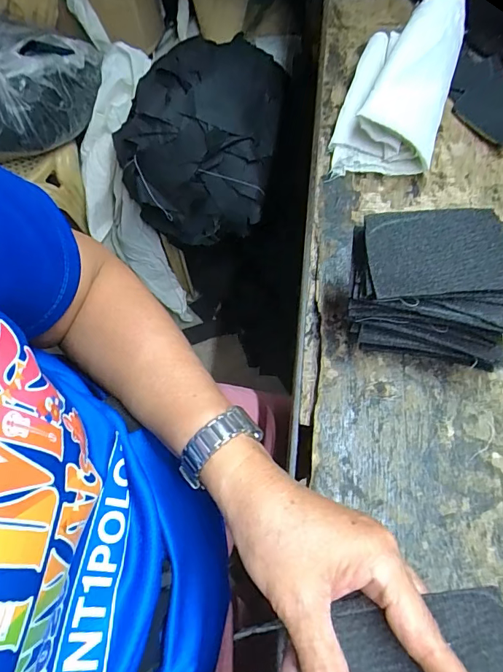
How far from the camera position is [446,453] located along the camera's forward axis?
353 mm

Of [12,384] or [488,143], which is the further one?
[488,143]

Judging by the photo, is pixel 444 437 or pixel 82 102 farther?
pixel 82 102

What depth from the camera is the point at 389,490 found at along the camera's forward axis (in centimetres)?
34.4

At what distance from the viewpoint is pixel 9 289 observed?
220 millimetres

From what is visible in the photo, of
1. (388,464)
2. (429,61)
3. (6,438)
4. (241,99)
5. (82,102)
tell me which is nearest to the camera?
(6,438)

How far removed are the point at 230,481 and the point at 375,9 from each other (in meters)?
0.593

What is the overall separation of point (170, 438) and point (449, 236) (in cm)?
25.1

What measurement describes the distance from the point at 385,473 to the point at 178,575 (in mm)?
180

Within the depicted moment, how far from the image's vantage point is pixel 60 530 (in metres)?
0.175

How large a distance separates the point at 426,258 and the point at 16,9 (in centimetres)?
129.2

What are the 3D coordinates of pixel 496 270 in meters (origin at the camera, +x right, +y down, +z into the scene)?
(0.178, -0.048, 0.304)

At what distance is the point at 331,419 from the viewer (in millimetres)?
364

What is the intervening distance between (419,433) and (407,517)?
68mm

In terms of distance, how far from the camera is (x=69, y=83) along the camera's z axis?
0.873 meters

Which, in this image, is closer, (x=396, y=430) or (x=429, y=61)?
(x=396, y=430)

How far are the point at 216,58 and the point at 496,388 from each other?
0.695 metres

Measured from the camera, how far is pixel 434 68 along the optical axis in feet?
1.371

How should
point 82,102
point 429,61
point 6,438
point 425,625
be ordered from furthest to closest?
point 82,102 > point 429,61 > point 425,625 > point 6,438

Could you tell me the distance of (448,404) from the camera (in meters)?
0.367

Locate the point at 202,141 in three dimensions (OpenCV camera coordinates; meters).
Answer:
(-0.084, -0.332, 0.700)

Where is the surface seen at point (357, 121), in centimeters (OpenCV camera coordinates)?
(10.9, -22.1, 42.4)

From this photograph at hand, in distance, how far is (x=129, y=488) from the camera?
238 mm
